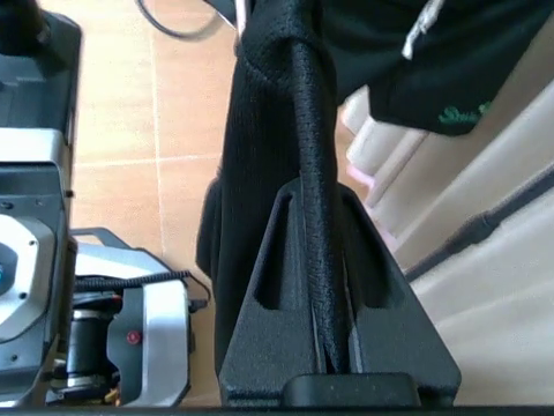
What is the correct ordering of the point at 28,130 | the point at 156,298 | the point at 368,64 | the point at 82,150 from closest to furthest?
1. the point at 28,130
2. the point at 368,64
3. the point at 156,298
4. the point at 82,150

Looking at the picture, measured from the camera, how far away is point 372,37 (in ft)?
2.047

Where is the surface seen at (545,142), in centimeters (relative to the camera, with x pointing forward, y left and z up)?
(68.0, -50.8, 12.3)

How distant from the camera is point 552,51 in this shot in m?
0.617

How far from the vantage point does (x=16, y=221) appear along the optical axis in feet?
1.417

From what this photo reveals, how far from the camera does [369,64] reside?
0.661m

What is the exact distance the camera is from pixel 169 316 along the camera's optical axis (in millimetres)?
914

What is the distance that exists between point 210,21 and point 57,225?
5.132 ft

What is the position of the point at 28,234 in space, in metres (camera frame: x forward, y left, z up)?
(0.428, 0.284, -0.030)

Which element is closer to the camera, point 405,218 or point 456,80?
point 456,80

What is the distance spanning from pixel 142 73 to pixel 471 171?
1298 mm

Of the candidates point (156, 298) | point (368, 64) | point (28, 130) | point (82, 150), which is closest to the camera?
point (28, 130)

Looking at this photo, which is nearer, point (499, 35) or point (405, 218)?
point (499, 35)

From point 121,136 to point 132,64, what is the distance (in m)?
0.368

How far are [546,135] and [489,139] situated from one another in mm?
150

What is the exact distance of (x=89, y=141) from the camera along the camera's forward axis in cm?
135.6

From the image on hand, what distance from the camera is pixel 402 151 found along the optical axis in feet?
3.848

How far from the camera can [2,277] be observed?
0.408 m

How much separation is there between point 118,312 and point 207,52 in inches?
46.80

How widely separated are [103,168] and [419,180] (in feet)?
3.504

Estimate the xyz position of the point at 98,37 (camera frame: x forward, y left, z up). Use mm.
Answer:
(1579, 754, 721)

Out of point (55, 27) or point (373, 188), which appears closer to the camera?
point (55, 27)

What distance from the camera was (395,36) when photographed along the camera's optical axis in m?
0.608
